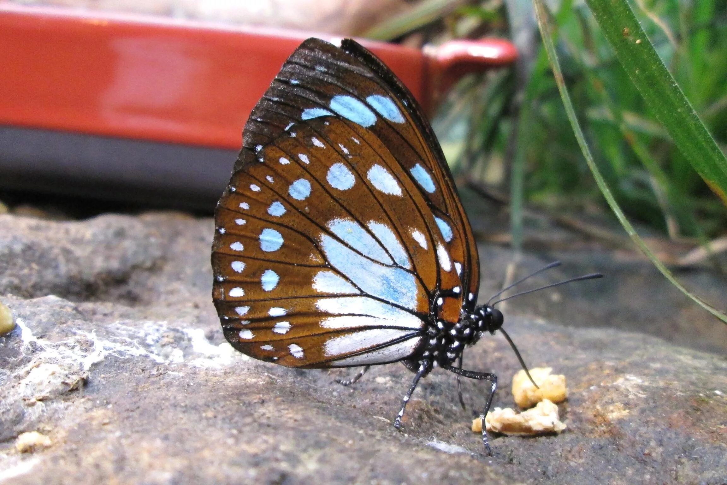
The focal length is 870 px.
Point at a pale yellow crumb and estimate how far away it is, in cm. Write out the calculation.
Position in the image: (522, 420)
Edge pixels: (472, 424), (559, 418)
Span in pixels = sqrt((559 - 472)^2 + (424 - 418)^2) = 87 px
True span: about 1.1 cm
Depth = focal length * true span / span in pixels = 870 * 1.1 / 87 = 11.0 cm
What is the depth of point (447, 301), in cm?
11.6
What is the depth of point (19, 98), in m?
0.146
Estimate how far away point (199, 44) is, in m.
0.147
